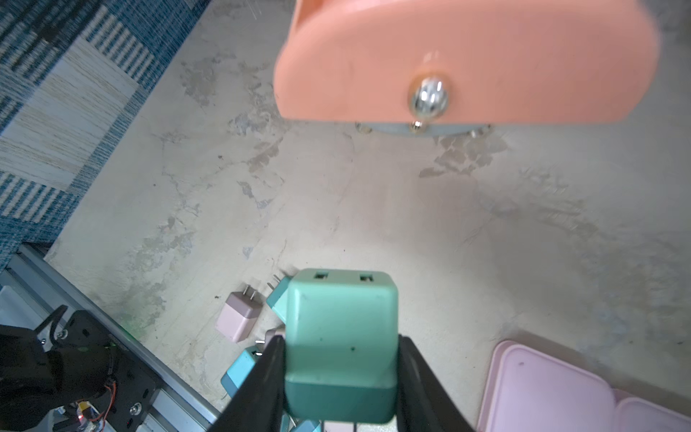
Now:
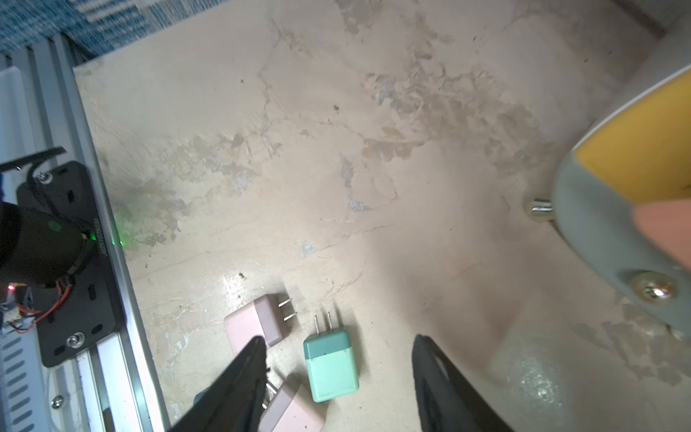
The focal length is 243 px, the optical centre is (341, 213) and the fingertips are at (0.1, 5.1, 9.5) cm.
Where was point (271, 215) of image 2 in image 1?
[215, 249]
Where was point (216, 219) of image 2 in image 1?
[183, 277]
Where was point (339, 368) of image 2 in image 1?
[291, 298]
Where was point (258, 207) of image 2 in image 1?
[205, 251]
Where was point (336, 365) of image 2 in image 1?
[289, 298]
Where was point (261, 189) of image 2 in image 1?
[200, 239]
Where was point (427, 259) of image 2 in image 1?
[319, 202]
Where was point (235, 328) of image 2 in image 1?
[224, 325]
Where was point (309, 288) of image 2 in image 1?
[260, 272]
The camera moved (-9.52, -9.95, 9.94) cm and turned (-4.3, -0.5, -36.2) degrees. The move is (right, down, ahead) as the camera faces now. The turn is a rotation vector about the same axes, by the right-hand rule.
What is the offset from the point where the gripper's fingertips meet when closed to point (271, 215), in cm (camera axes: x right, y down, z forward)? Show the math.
In image 1: (215, 249)
Lens distortion: small
With the camera's turn undone = (215, 249) rotated by (4.3, 0.5, 36.2) degrees = (226, 151)
Shift in y = 151 − 215 = -64 px
Pixels from centre = 151 − 213 = -62 px
Depth = (focal length × move down − pixels from centre × move ahead) / shift = (243 × (-9.95) − (-62) × 9.94) / (-64) = (-2417.85 − (-616.28)) / (-64) = -1801.57 / (-64) = 28.1 cm
Right of the camera = (x − centre x) × depth / focal length = (271 − 341) × 28.1 / 243 = -8.1 cm
Down from the camera = (y − centre y) × depth / focal length = (215 − 213) × 28.1 / 243 = 0.2 cm
From the fingertips = (right, down, depth) − fingertips = (-8.1, 0.2, 28.1) − (0.1, 5.1, 9.5) = (-8.2, -4.9, 18.6) cm
Would closing now pinch that exact spot? no
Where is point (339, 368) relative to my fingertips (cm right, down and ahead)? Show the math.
In image 1: (291, 298)
Lens distortion: small
With the camera's turn undone = (291, 298) rotated by (4.3, 0.5, 36.2) degrees = (260, 235)
Shift in y = 235 − 368 = -133 px
Pixels from centre = 235 − 213 = 22 px
Depth = (focal length × move down − pixels from centre × move ahead) / shift = (243 × (-9.95) − 22 × 9.94) / (-133) = (-2417.85 − 218.68) / (-133) = -2636.53 / (-133) = 19.8 cm
Right of the camera ≈ -0.2 cm
Down from the camera ≈ 11.7 cm
From the fingertips = (right, down, depth) − fingertips = (-0.2, 11.7, 19.8) − (0.1, 5.1, 9.5) = (-0.3, 6.6, 10.3) cm
Would closing now pinch that exact spot? no
